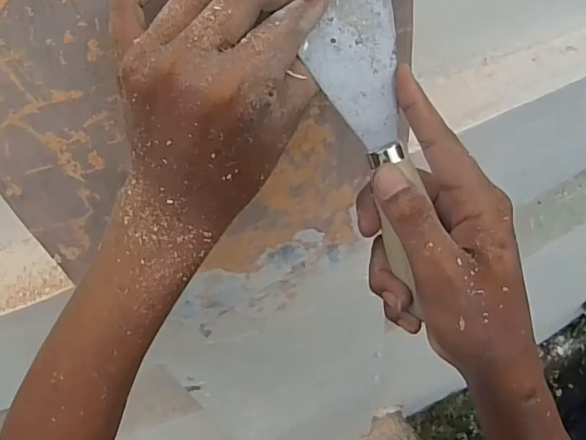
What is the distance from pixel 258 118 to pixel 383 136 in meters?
0.070

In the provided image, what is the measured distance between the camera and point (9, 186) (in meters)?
0.265

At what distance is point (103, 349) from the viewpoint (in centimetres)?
24.8

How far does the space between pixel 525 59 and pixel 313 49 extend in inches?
12.13

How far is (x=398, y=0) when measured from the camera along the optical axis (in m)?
0.271

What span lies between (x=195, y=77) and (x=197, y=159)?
3.5 centimetres

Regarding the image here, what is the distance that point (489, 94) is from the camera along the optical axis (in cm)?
41.3

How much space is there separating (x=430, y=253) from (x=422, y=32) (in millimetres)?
240

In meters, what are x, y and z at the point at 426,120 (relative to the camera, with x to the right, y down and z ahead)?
(0.060, -0.043, 0.219)

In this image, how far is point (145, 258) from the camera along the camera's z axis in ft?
0.764

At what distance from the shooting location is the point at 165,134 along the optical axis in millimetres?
193

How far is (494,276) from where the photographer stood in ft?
0.666

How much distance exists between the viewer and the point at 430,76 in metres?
0.419

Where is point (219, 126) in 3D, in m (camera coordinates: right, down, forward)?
(-0.026, -0.034, 0.182)

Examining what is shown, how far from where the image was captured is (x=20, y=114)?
0.234 metres

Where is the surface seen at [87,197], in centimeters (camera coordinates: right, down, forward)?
(-12.5, -1.3, 29.5)
